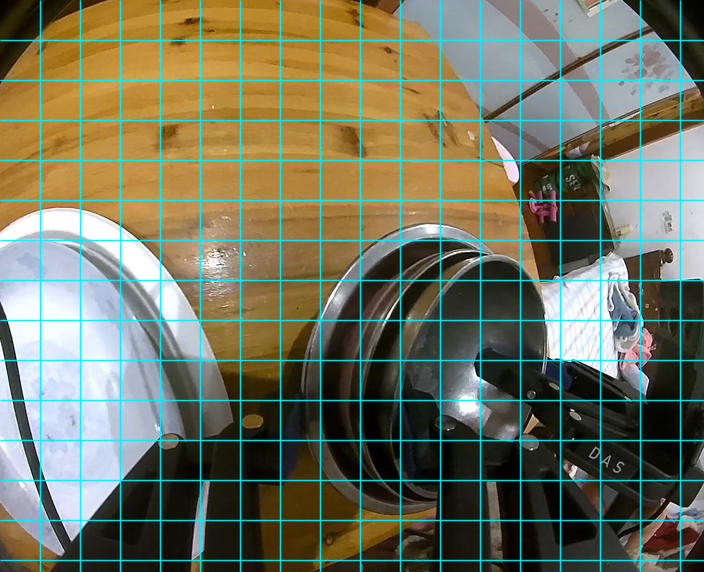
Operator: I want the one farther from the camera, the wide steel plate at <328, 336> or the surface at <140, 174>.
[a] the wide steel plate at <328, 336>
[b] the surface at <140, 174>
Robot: b
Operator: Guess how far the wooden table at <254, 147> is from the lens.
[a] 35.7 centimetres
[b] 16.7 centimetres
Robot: b
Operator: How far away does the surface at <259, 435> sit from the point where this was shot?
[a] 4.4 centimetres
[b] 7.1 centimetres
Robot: b
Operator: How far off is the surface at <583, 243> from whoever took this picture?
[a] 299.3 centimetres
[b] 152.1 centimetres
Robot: b
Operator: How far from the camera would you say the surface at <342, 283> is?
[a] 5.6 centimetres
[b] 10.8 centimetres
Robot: b
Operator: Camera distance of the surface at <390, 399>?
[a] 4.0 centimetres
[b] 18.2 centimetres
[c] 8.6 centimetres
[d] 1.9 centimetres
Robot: c
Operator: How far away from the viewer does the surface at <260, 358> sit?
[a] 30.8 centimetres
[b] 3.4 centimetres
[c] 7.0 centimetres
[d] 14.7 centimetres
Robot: d
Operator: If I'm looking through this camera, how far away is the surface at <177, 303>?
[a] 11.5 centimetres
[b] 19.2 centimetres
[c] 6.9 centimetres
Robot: a
